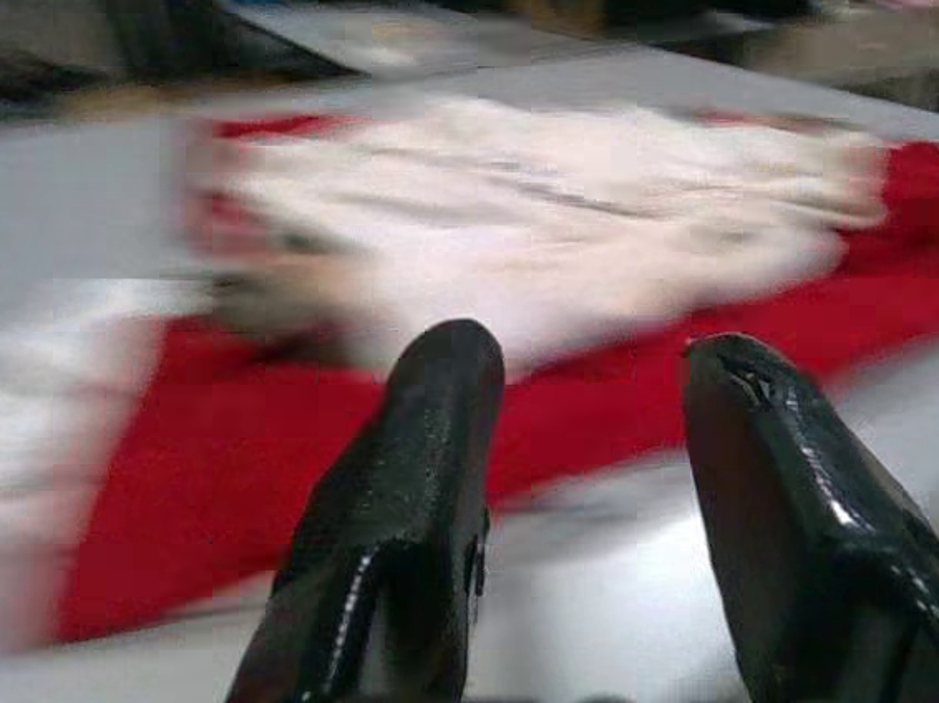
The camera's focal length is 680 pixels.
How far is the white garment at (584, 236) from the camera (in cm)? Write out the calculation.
Real size ≈ 26.5 cm
Edge pixels: (307, 233), (837, 240)
Size in pixels = √((837 - 307)² + (240 - 233)²) = 530 px
Depth = focal length × real size / size in pixels = 680 × 26.5 / 530 = 34.0 cm
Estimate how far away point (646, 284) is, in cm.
29.9
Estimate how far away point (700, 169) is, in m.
0.419
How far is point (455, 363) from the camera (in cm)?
8.0
